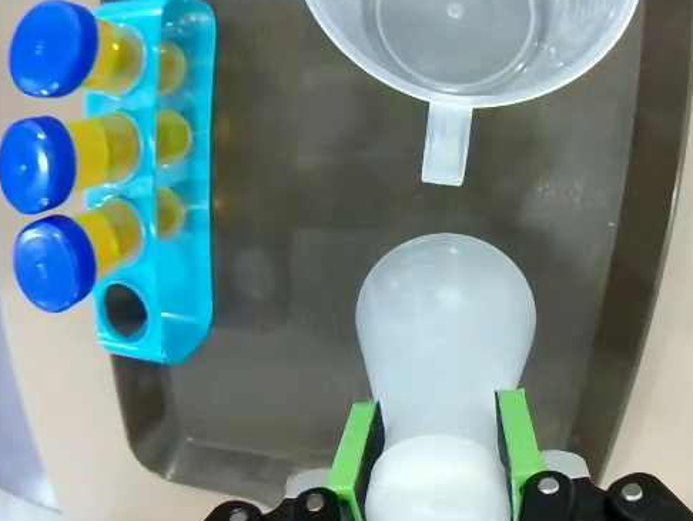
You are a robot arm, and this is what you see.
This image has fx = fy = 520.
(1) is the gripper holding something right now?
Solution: Yes, it has a white translucent object between its jaws.
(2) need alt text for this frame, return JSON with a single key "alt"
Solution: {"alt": "Green-padded gripper holding a white rounded object over a metal tray, with a clear handled container and a rack of blue-capped tubes nearby"}
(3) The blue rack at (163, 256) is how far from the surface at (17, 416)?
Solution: 1908 millimeters
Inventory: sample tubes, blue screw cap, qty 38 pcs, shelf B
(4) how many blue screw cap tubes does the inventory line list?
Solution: 38 pcs
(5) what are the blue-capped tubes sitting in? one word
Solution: Rack
